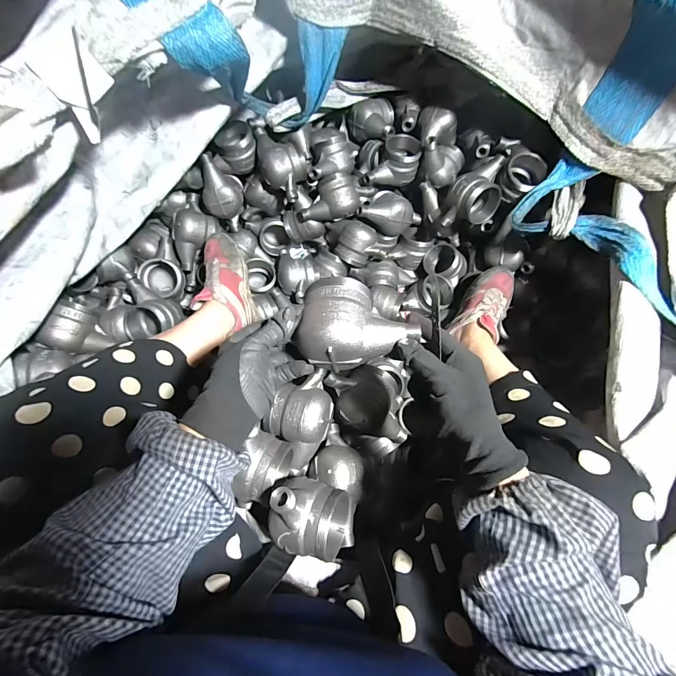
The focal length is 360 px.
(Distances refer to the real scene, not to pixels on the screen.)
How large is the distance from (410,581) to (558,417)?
0.795ft

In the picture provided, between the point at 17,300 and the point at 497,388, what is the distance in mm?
686

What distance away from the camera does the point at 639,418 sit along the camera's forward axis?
42.4 cm

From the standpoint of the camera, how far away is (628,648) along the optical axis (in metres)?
0.245

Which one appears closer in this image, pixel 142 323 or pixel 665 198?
pixel 665 198

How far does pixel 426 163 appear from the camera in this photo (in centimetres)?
74.6

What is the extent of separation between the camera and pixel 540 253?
0.717m

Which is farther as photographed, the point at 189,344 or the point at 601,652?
the point at 189,344

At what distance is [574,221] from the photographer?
57.4cm

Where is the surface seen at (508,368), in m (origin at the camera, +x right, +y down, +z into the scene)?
(0.263, 0.048, 0.550)

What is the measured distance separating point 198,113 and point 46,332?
0.460 m

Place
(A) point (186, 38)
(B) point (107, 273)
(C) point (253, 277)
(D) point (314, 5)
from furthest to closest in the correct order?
1. (C) point (253, 277)
2. (B) point (107, 273)
3. (D) point (314, 5)
4. (A) point (186, 38)

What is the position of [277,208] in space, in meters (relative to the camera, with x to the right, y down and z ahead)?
(-0.136, -0.294, 0.806)

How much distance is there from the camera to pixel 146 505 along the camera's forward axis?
0.894ft

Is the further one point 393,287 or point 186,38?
point 393,287

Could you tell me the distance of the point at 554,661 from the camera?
24.7 centimetres

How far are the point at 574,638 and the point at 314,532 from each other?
0.241 m

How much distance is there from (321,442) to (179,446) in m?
0.260

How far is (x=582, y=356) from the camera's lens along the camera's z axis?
694 mm

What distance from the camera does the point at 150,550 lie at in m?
0.262

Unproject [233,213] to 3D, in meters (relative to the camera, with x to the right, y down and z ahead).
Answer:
(-0.229, -0.272, 0.777)

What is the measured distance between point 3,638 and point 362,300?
346 mm

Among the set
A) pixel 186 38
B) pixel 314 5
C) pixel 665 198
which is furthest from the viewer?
pixel 314 5
